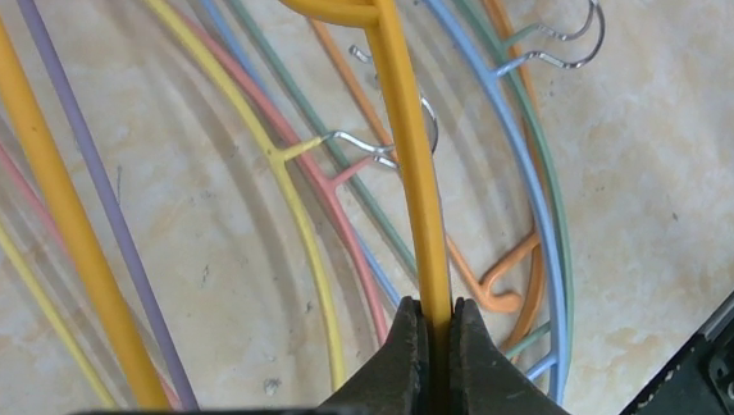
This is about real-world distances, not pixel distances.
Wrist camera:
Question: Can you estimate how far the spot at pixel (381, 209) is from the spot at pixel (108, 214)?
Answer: 5.2 inches

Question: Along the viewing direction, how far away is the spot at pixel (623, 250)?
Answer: 14.8 inches

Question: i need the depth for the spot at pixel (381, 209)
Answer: 12.3 inches

